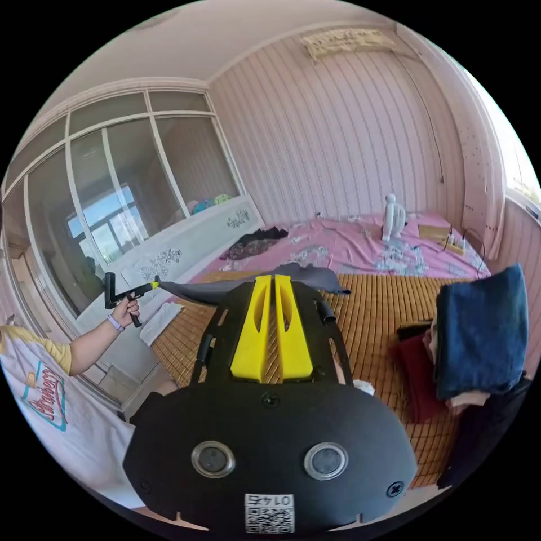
> quick check: point (380, 260) or point (150, 267) closer to cam?
point (380, 260)
> If you stretched a string from point (362, 175) straight to point (146, 310), how long would it be? Report lengths in m. Leave out the unit.
3.18
> distance from camera to point (316, 209)? Report lengths in m. Leave out the unit.
2.35
> Please tell me the depth of point (310, 173) as seen from the camera. Report lengths in m. Leave out the unit.
2.03
